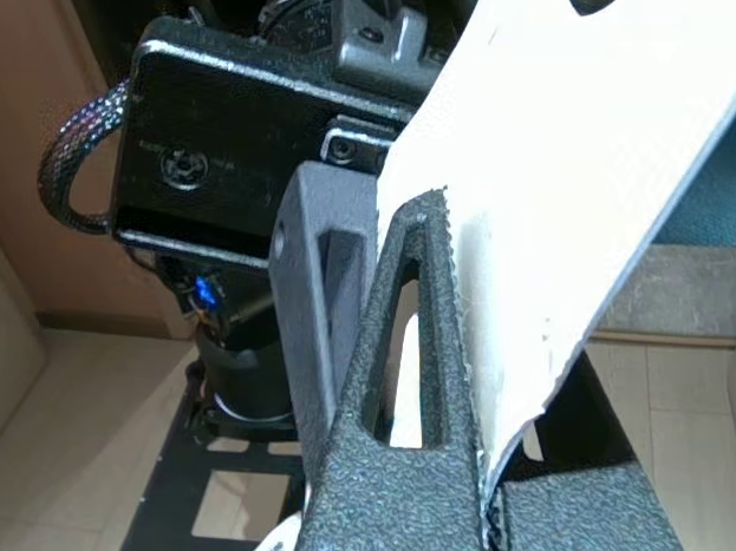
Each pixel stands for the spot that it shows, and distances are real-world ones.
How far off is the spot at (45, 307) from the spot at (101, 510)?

0.49 metres.

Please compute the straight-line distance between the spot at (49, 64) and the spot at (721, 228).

1.20 metres.

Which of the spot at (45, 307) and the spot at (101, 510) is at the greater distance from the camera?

The spot at (45, 307).

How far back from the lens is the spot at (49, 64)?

1.19 metres.

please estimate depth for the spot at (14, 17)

1.14 metres.

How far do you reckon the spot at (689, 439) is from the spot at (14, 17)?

1.18 metres.

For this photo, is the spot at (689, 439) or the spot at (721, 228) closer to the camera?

The spot at (689, 439).

